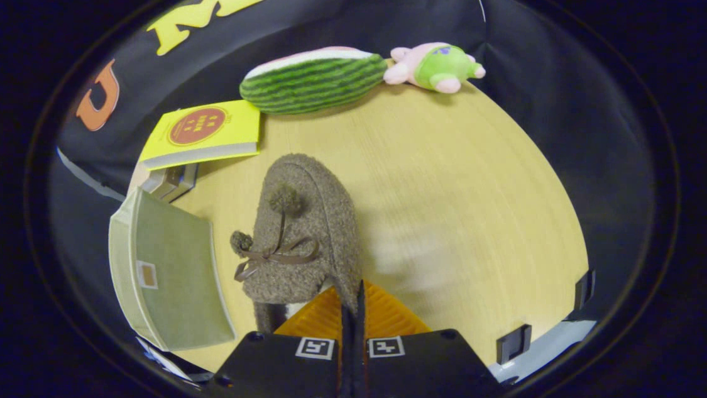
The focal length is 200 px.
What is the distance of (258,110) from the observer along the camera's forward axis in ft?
1.207

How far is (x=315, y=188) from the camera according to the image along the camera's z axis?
140mm

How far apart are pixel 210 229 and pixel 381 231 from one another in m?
0.300

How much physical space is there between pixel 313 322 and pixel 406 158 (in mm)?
283

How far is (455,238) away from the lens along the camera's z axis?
0.241 m

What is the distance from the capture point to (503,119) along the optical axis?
1.016ft

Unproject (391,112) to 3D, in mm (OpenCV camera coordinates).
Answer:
(73, -189, 348)

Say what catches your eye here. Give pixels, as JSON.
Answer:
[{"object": "shoe", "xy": [311, 236]}]

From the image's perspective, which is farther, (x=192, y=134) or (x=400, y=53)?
(x=400, y=53)

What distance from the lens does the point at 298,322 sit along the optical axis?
8.1 centimetres

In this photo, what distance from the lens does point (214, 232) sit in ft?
0.975

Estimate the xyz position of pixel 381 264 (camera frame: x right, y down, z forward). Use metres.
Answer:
(0.036, 0.095, 0.242)

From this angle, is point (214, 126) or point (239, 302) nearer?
point (239, 302)

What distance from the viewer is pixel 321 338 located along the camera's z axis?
70 mm

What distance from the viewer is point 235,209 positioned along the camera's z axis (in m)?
0.308

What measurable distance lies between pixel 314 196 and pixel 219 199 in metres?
0.296

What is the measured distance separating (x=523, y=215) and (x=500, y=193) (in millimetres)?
60

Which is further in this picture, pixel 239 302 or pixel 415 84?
pixel 415 84
